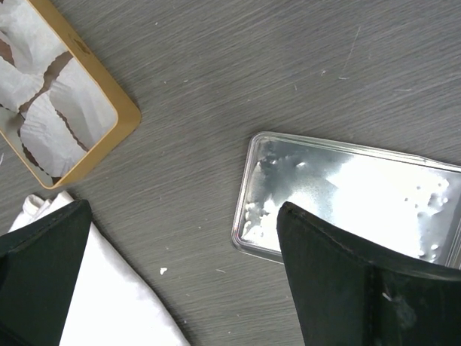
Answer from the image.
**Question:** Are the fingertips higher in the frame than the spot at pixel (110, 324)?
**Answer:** yes

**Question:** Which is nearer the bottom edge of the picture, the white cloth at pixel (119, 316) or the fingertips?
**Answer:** the white cloth at pixel (119, 316)

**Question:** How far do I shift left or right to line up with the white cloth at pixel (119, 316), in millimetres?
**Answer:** left 73

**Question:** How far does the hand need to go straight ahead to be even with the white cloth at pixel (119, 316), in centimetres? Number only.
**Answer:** 2.5

